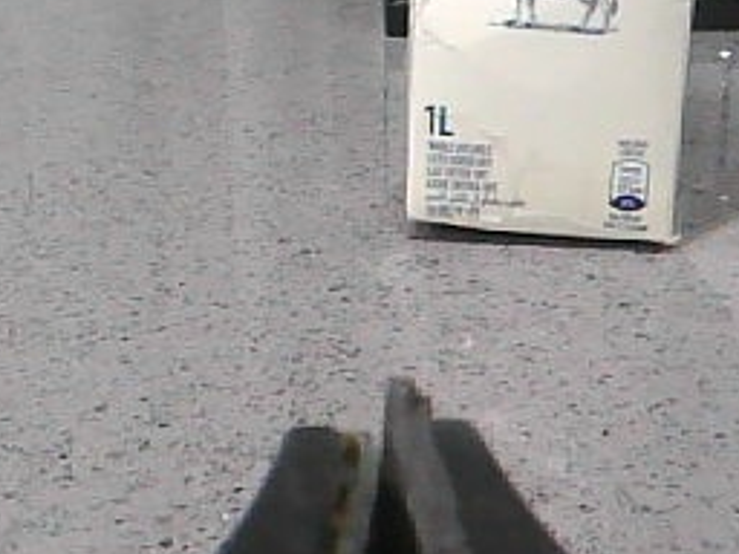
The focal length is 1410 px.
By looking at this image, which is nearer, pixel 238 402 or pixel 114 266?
pixel 238 402

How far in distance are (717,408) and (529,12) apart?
115 mm

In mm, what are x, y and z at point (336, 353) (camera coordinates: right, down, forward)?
(-8, 18, 339)

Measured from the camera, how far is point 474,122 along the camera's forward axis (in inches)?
14.94

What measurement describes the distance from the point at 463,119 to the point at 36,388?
13.3cm

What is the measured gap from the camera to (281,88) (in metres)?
0.531

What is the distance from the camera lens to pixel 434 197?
39.2 cm

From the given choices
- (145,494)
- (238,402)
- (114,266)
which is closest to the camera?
(145,494)

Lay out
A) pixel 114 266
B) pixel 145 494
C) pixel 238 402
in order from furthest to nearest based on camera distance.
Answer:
1. pixel 114 266
2. pixel 238 402
3. pixel 145 494

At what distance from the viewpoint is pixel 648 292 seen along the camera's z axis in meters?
0.366

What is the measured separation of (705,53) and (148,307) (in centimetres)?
29.4

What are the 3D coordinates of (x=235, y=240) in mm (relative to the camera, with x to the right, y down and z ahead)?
(-38, -10, 402)

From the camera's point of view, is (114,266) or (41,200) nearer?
(114,266)

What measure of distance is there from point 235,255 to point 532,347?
95 millimetres

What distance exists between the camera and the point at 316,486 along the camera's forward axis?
10.5 cm

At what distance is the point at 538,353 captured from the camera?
1.104 ft

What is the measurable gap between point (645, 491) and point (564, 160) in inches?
4.77

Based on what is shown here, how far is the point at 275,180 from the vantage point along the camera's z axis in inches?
17.46

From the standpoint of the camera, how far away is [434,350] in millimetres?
339

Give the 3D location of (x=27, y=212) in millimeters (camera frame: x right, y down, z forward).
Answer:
(-103, -20, 425)

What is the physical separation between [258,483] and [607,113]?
0.479 feet

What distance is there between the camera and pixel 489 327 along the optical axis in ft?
1.146
